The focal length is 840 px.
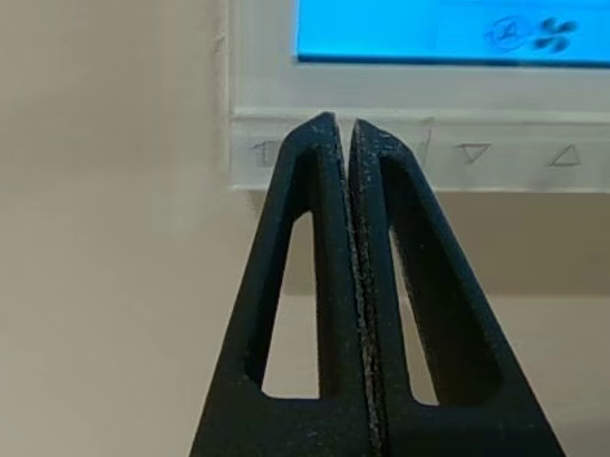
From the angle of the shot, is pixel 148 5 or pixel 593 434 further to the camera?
pixel 593 434

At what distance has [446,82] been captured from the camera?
0.421 feet

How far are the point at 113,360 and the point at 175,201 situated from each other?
0.052 metres

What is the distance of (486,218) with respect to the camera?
171 mm

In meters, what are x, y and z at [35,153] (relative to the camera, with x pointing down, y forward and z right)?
(-0.014, 0.155, -0.050)

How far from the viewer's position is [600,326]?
19.5 cm

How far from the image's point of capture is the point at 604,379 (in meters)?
0.209

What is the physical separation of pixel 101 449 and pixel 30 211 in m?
0.083

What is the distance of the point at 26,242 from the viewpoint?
0.557 feet

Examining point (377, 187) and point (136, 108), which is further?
point (136, 108)

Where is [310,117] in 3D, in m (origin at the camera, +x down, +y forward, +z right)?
(-0.017, 0.130, 0.001)

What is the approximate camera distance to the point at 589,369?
205mm

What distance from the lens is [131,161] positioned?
15.7 centimetres

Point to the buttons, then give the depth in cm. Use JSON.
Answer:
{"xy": [558, 154], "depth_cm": 13.7}

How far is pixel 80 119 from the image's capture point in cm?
15.0

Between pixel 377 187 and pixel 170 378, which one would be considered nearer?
pixel 377 187

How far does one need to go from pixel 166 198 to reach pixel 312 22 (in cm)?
5.7

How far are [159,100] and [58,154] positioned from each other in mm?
23
